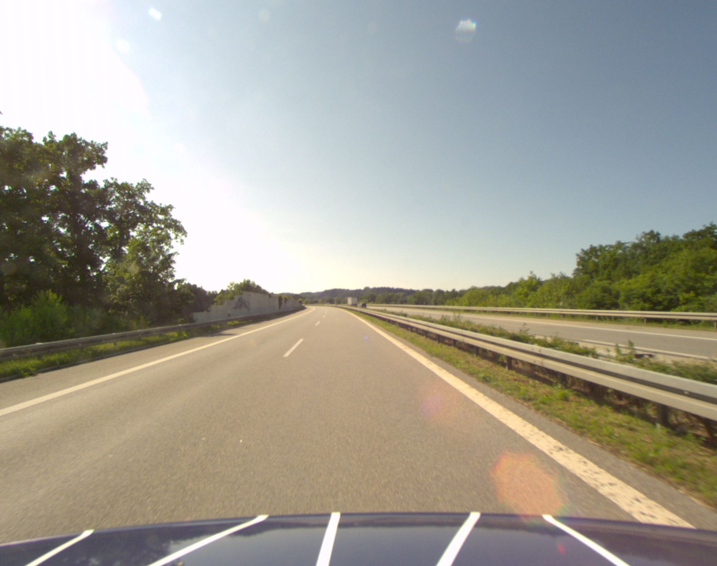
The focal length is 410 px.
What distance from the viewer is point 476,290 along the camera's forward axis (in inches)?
2531

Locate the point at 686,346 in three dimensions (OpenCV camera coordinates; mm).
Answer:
(11067, 2199, 14594)

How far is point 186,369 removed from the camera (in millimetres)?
10585

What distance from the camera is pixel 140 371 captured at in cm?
1057

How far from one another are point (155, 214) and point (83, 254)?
10.6m

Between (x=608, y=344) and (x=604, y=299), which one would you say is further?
(x=604, y=299)

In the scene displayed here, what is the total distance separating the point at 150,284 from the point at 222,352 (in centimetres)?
1443

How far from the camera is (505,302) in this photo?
169ft

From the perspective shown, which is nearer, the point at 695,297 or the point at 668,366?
the point at 668,366

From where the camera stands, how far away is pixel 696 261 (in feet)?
82.4

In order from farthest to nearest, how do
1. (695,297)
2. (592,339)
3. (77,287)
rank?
(77,287) > (695,297) > (592,339)

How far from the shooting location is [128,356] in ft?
46.1

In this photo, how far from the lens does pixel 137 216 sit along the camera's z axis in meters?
49.2

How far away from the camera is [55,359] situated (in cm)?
1240

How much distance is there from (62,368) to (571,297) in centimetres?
3840

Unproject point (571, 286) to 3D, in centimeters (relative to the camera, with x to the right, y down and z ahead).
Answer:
(1895, 44, 3849)

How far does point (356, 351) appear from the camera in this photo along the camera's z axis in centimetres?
1345

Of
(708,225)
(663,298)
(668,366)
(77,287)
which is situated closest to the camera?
(668,366)

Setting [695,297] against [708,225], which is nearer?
[695,297]

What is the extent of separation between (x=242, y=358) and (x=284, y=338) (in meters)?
7.23

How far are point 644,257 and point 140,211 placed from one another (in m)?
76.2

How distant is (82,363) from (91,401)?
5.70 meters

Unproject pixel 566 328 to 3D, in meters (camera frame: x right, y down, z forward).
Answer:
(11.25, 2.58, 23.16)
